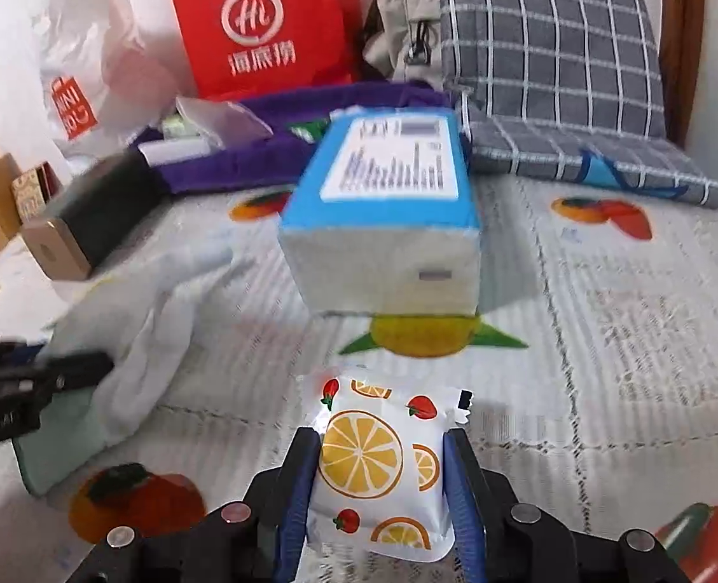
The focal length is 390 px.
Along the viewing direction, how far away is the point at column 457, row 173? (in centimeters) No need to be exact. 19
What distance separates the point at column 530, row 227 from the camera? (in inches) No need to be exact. 9
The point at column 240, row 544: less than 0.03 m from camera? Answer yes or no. no
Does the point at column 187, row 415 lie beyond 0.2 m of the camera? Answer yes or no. no
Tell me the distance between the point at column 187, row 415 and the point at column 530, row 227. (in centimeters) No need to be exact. 23
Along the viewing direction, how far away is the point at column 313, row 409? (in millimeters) 125
